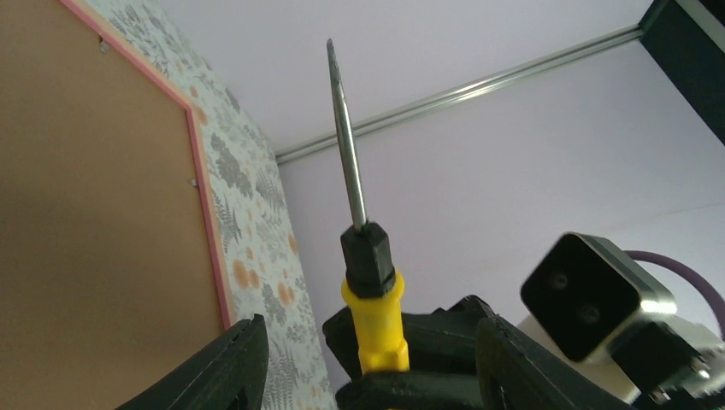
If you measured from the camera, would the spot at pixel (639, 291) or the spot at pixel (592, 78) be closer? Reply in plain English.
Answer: Looking at the spot at pixel (639, 291) and the spot at pixel (592, 78), the camera sits closer to the spot at pixel (639, 291).
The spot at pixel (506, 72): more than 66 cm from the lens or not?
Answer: yep
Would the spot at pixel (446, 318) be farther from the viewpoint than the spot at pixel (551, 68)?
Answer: nope
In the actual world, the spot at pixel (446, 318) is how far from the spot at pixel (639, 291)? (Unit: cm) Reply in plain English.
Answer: The segment joining the spot at pixel (446, 318) and the spot at pixel (639, 291) has a length of 7.2 cm.
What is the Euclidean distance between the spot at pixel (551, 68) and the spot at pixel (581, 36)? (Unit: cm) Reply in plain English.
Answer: The spot at pixel (551, 68) and the spot at pixel (581, 36) are 8.9 cm apart.
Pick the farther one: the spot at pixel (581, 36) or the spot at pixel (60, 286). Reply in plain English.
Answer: Between the spot at pixel (581, 36) and the spot at pixel (60, 286), the object deeper in the scene is the spot at pixel (581, 36).
